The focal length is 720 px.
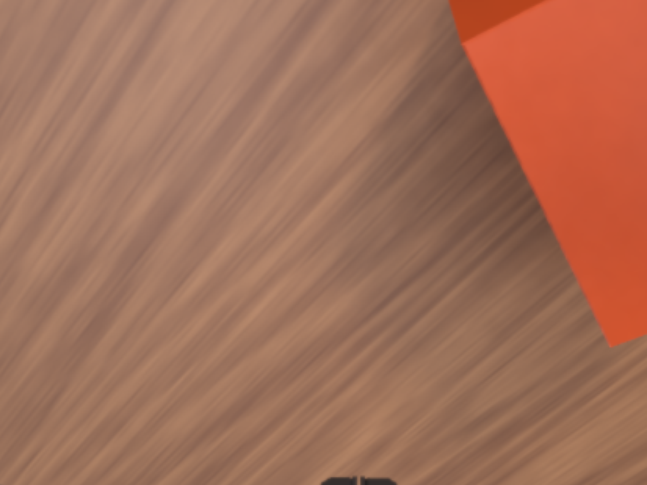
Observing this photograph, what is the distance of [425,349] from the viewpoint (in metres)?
0.227

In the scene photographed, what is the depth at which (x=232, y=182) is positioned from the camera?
0.652 ft

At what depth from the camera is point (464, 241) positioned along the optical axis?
0.204m

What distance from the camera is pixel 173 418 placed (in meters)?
0.251

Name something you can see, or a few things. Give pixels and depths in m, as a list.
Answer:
- block [625, 132]: 0.146 m

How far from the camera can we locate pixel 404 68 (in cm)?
17.8

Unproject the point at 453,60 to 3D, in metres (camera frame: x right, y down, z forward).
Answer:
(0.032, -0.045, 0.176)

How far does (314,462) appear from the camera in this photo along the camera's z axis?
258mm

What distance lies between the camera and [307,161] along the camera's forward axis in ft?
0.635

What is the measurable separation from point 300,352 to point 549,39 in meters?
0.130

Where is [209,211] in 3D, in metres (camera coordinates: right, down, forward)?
(-0.032, -0.009, 0.204)

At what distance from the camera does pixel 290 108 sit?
0.186 m
